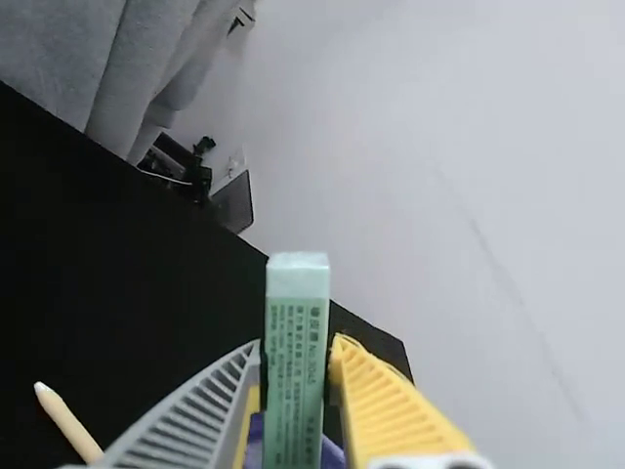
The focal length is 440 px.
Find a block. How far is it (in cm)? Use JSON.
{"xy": [297, 352], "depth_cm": 12.2}
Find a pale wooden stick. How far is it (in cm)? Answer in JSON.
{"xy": [63, 425], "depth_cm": 28.8}
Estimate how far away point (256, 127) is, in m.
1.398
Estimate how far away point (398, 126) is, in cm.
102.2
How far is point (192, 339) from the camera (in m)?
0.416
